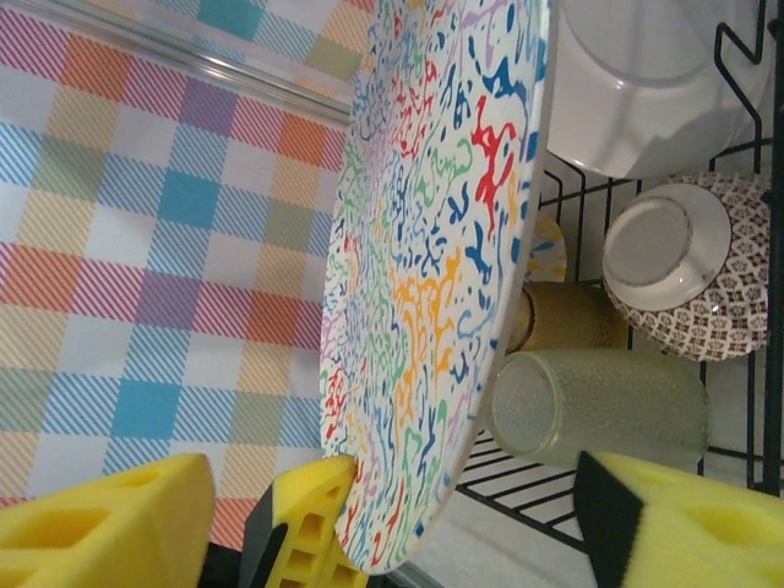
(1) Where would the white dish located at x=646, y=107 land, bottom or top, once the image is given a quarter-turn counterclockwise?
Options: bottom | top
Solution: top
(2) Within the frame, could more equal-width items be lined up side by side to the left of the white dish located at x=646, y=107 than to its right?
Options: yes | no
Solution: yes
